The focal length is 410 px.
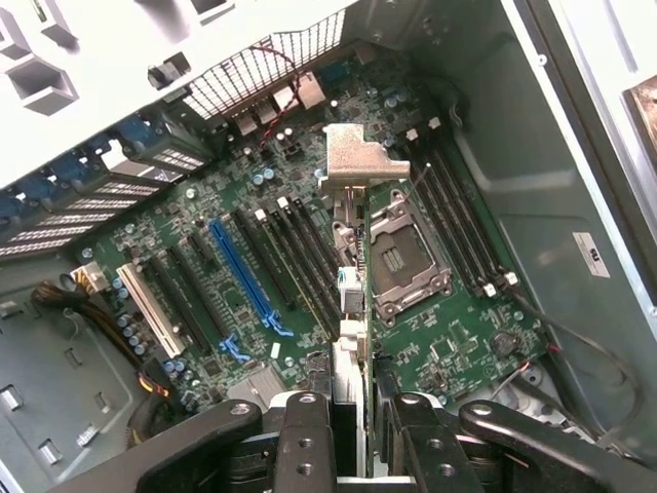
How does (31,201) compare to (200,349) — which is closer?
(31,201)

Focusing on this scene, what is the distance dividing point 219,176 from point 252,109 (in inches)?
2.39

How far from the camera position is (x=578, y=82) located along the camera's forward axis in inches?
7.39

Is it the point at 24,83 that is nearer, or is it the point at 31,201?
the point at 31,201

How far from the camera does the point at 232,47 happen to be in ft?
0.592

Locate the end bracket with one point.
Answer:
[360,154]

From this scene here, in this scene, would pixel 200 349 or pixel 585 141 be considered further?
pixel 200 349

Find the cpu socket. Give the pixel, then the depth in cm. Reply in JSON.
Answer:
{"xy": [407, 263], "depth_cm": 34.3}

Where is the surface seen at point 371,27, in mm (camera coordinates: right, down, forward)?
(28, -142, 254)

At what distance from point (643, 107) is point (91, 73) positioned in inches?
18.96

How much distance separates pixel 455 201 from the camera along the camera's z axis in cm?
33.9

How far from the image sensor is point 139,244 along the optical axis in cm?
33.5

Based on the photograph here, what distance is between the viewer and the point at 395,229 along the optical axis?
1.106 ft

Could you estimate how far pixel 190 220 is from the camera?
33.5cm

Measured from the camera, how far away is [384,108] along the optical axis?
0.331 meters

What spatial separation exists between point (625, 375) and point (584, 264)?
8.3 centimetres

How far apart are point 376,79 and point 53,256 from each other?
0.296m

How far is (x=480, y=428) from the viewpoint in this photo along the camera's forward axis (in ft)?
0.316

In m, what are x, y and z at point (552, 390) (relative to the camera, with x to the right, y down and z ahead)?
(0.216, 0.133, 0.384)
